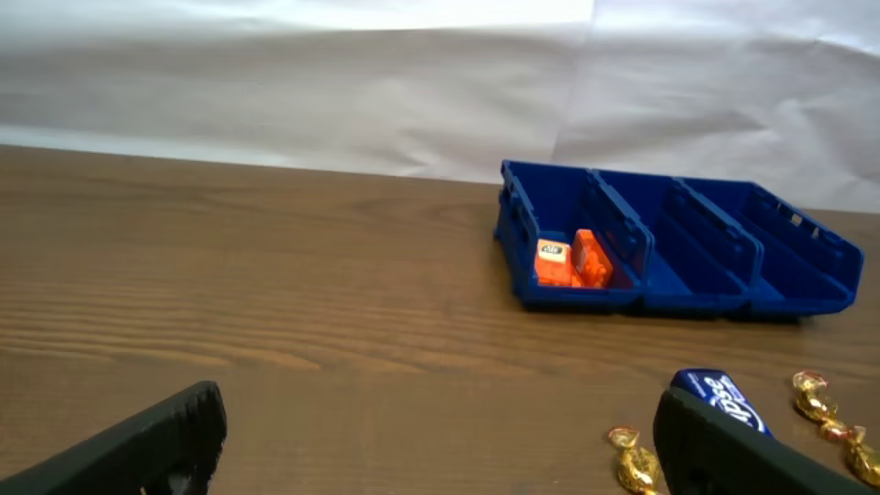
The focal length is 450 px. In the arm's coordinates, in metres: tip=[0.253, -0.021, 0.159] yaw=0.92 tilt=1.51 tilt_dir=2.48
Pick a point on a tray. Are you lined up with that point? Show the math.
Tray: pixel (750, 261)
Where the gripper would land, going straight down: below the picture
Error right in the picture ≈ 0.270 m
Error up in the picture ≈ 0.274 m
Picture right, in the arm's axes = (cos(yaw), sin(yaw)) = (cos(0.92), sin(0.92)) = (0.606, 0.796)
Picture up, in the arm's axes = (-sin(yaw), cos(yaw)) = (-0.796, 0.606)
Move = error right × picture right + error up × picture up = 0.270 × (0.606, 0.796) + 0.274 × (-0.796, 0.606) = (-0.054, 0.381) m
Goal = tip + move = (0.253, -0.021) + (-0.054, 0.381) = (0.199, 0.360) m
Distance to move = √((-0.054)² + 0.381²) = 0.385 m
Lined up (within 0.02 m)? 0.385 ≥ 0.02, so no
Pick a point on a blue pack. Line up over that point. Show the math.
Blue pack: pixel (722, 393)
Where the gripper would land, going straight down: below the picture
Error right in the picture ≈ 0.207 m
Error up in the picture ≈ 0.156 m
Picture right, in the arm's axes = (cos(yaw), sin(yaw)) = (cos(0.92), sin(0.92)) = (0.606, 0.796)
Picture up, in the arm's axes = (-sin(yaw), cos(yaw)) = (-0.796, 0.606)
Move = error right × picture right + error up × picture up = 0.207 × (0.606, 0.796) + 0.156 × (-0.796, 0.606) = (0.001, 0.259) m
Goal = tip + move = (0.253, -0.021) + (0.001, 0.259) = (0.254, 0.238) m
Distance to move = √(0.001² + 0.259²) = 0.259 m
Lined up before moving (within 0.02 m)? 0.259 ≥ 0.02, so no
